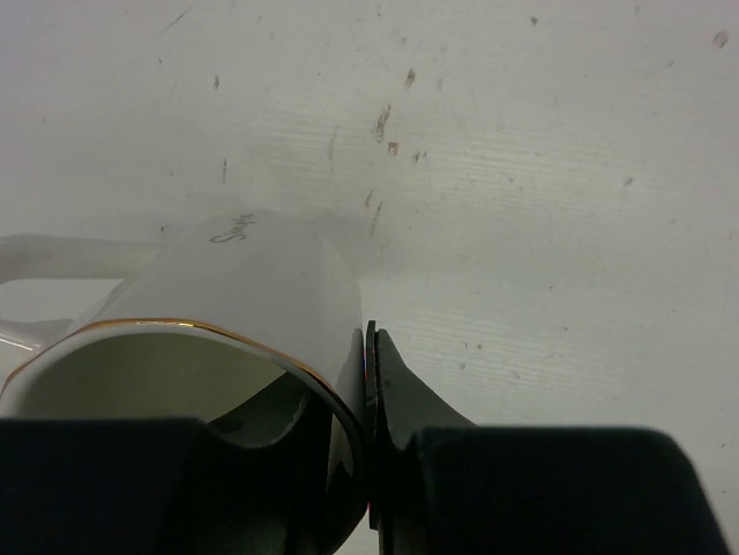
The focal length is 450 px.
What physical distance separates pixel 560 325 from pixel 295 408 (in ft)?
0.739

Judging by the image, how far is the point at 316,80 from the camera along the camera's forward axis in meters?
0.246

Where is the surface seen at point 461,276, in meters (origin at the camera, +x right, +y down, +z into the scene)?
(0.050, -0.003, 0.267)

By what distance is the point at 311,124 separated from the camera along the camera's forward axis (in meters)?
0.251

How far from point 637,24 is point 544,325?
0.554ft

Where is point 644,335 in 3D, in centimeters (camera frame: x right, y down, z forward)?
(16.2, 3.3, 27.0)

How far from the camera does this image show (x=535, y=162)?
0.822 ft

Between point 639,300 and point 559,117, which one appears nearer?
point 559,117

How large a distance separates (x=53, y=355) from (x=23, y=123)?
22.9 cm

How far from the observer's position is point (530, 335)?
0.895 feet

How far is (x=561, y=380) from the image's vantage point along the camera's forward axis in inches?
10.96

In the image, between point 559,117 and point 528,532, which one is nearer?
point 528,532

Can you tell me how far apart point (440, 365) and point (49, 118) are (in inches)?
10.75

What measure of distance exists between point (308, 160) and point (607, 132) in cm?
16.7

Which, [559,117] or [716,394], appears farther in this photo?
[716,394]

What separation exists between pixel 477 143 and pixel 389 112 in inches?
2.03

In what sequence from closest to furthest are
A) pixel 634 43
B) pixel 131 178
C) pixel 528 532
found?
pixel 528 532
pixel 634 43
pixel 131 178

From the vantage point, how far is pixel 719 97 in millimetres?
239

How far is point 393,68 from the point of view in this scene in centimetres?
24.3

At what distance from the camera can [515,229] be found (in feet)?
0.851

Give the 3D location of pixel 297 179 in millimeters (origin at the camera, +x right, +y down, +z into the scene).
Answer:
(-46, -58, 259)

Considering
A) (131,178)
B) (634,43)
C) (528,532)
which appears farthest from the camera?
(131,178)

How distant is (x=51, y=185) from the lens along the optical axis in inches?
10.48
